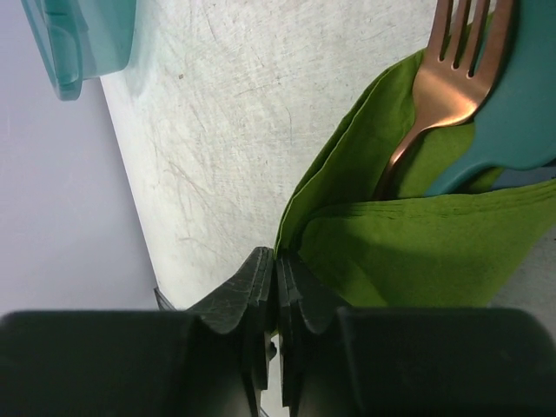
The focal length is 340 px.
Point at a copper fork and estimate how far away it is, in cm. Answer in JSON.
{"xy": [450, 89], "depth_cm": 10.5}
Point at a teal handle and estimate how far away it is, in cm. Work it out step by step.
Position in the image: (472, 162)
Opposite edges: (437, 195), (480, 156)
Span in pixels = √((480 - 437)² + (195 - 156)²) = 58 px
Real span ≈ 1.8 cm
Distance = focal length × real span / span in pixels = 340 × 1.8 / 58 = 10.6 cm
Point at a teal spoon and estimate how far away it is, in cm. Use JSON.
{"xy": [516, 121], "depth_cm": 9.1}
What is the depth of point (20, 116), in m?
0.57
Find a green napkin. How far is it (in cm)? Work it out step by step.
Position in the image: (445, 249)
Opposite edges: (332, 137), (503, 283)
Span in pixels = √((503 - 332)² + (283 - 137)²) = 225 px
Real span ≈ 7.6 cm
Distance = focal length × real span / span in pixels = 340 × 7.6 / 225 = 11.5 cm
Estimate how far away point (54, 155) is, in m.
0.60
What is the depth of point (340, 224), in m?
0.14
